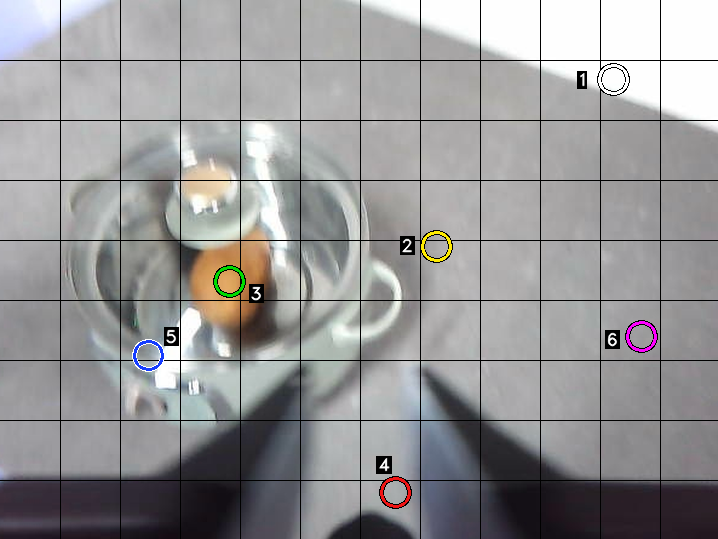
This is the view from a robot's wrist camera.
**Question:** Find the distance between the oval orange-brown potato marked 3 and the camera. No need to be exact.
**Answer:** About 46 centimeters

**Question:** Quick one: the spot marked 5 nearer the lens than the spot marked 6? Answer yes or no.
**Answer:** Yes

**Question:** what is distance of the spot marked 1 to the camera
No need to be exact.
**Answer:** About 75 centimeters

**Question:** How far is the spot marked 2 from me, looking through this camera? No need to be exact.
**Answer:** About 61 centimeters

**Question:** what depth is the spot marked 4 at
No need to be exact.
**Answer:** About 46 centimeters

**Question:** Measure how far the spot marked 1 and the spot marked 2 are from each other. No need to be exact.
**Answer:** About 38 centimeters

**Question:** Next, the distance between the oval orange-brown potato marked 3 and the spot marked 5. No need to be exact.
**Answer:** About 10 centimeters

